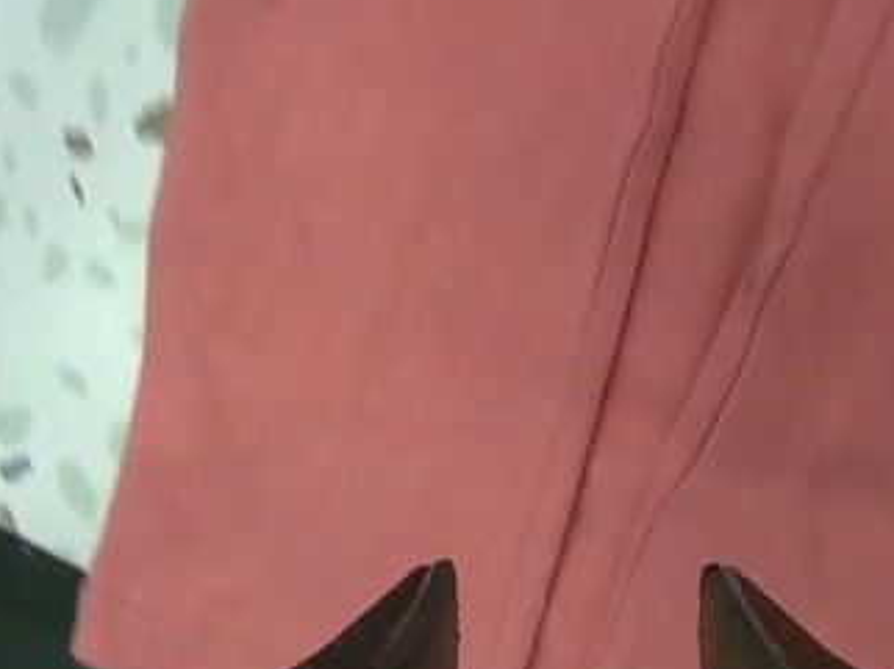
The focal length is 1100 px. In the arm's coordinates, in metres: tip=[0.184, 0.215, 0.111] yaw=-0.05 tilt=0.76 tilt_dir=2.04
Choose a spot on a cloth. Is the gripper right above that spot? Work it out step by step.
Cloth: at (881, 195)
Where the gripper would land: (773, 450)
Error right in the picture ≈ 0.019 m
Error up in the picture ≈ 0.053 m
Picture right, in the arm's axes = (cos(yaw), sin(yaw)) = (cos(-0.05), sin(-0.05)) = (0.999, -0.050)
Picture up, in the arm's axes = (-sin(yaw), cos(yaw)) = (0.050, 0.999)
Move = error right · picture right + error up · picture up = 0.019 · (0.999, -0.050) + 0.053 · (0.050, 0.999) = (0.022, 0.052) m
Goal = tip + move = (0.184, 0.215) + (0.022, 0.052) = (0.206, 0.267) m
Distance to move = √(0.022² + 0.052²) = 0.056 m
Lined up (within 0.02 m)? 0.056 ≥ 0.02, so no
